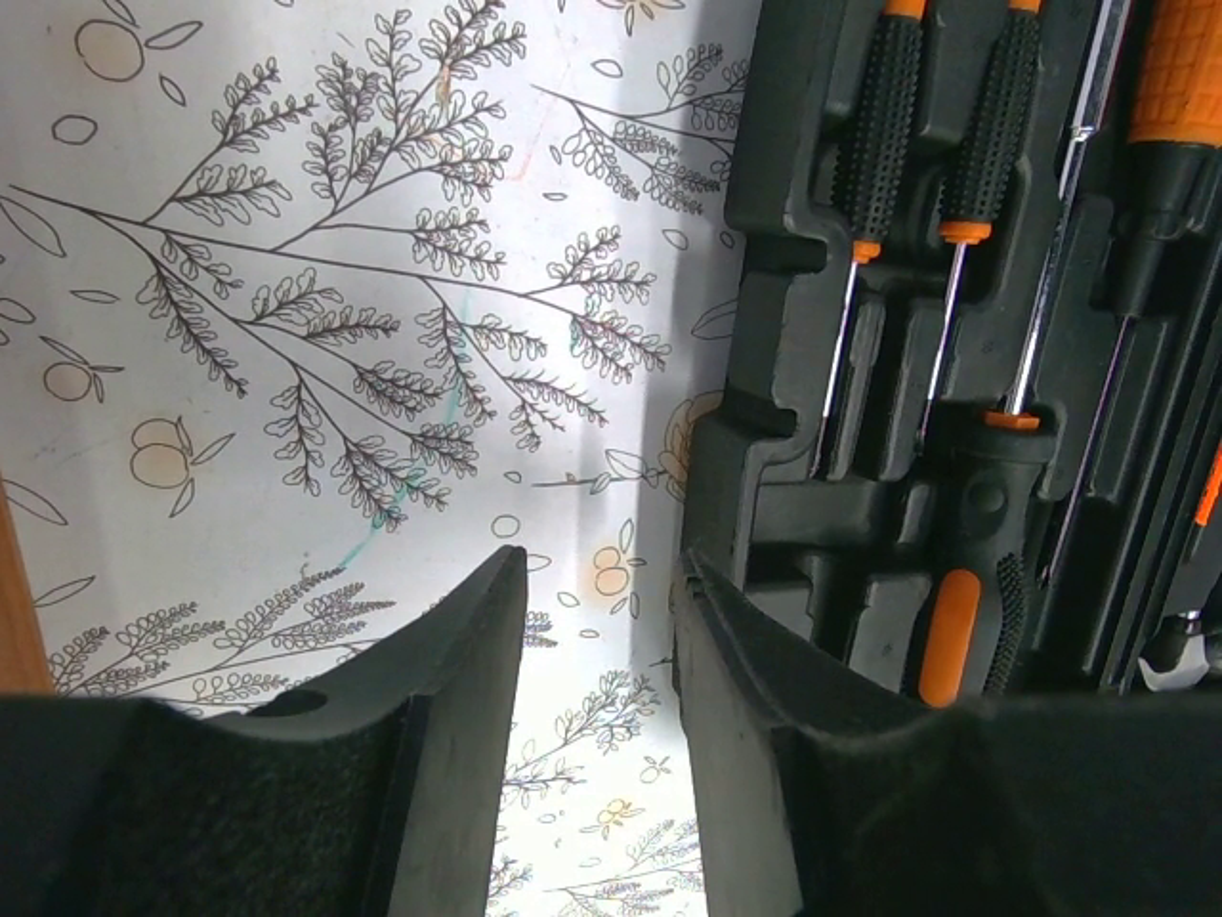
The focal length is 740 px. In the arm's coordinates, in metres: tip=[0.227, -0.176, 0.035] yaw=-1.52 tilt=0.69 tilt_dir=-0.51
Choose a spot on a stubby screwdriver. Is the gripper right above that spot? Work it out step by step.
Stubby screwdriver: pixel (974, 195)
Going straight down, the gripper lands at: (550, 516)
Gap right in the image ≈ 0.088 m
Gap up in the image ≈ 0.072 m
Image right, in the arm's axes = (cos(yaw), sin(yaw)) = (cos(-1.52), sin(-1.52)) = (0.051, -0.999)
Image up, in the arm's axes = (-sin(yaw), cos(yaw)) = (0.999, 0.051)
Move = gap right · image right + gap up · image up = 0.088 · (0.051, -0.999) + 0.072 · (0.999, 0.051) = (0.076, -0.084) m
Target = tip + move = (0.227, -0.176) + (0.076, -0.084) = (0.303, -0.260) m
Length of the move = √(0.076² + (-0.084)²) = 0.113 m
Lined up (within 0.02 m)? 0.113 ≥ 0.02, so no
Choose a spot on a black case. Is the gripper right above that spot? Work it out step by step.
Black case: pixel (829, 553)
Going straight down, the gripper lands at: (550, 516)
Gap right in the image ≈ 0.070 m
Gap up in the image ≈ -0.016 m
Image right, in the arm's axes = (cos(yaw), sin(yaw)) = (cos(-1.52), sin(-1.52)) = (0.051, -0.999)
Image up, in the arm's axes = (-sin(yaw), cos(yaw)) = (0.999, 0.051)
Move = gap right · image right + gap up · image up = 0.070 · (0.051, -0.999) + (-0.016) · (0.999, 0.051) = (-0.012, -0.071) m
Target = tip + move = (0.227, -0.176) + (-0.012, -0.071) = (0.215, -0.247) m
Length of the move = √((-0.012)² + (-0.071)²) = 0.072 m
Lined up (within 0.02 m)? 0.072 ≥ 0.02, so no
